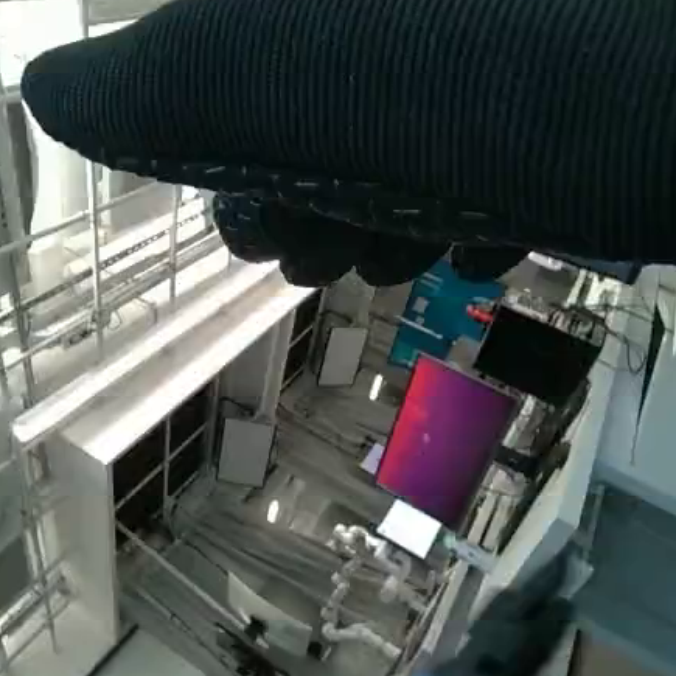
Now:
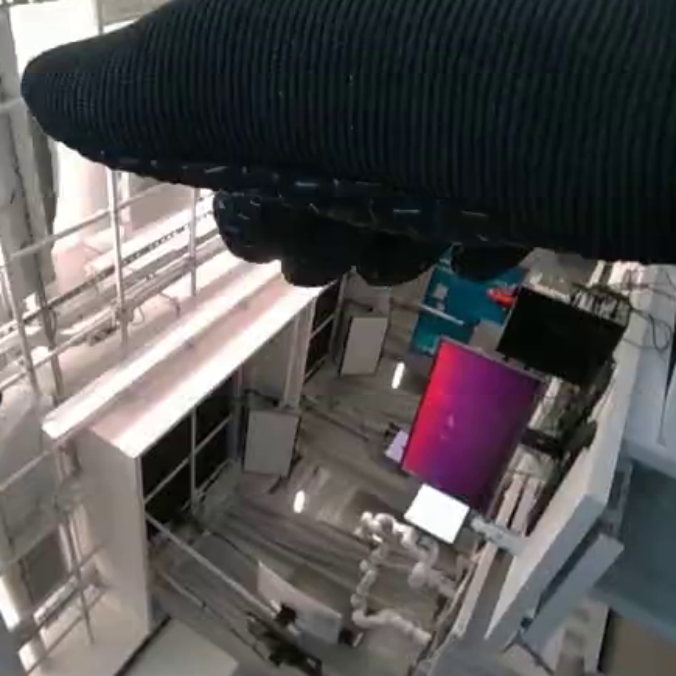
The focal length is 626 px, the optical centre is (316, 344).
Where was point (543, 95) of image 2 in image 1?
on the gripper
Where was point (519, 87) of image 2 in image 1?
on the gripper
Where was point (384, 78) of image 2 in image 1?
moved
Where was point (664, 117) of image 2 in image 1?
on the gripper
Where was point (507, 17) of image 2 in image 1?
on the gripper
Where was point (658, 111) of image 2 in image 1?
on the gripper
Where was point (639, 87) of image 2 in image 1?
on the gripper
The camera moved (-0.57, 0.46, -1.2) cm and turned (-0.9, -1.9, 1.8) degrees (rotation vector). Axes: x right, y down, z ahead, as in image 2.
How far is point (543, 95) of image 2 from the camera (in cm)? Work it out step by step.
Same point in image 1: it moves with the camera, so can't triangulate
Depth by eye ≈ 6.1 cm
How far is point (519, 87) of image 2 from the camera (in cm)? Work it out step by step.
Same point in image 1: it moves with the camera, so can't triangulate
Depth by eye ≈ 6.2 cm
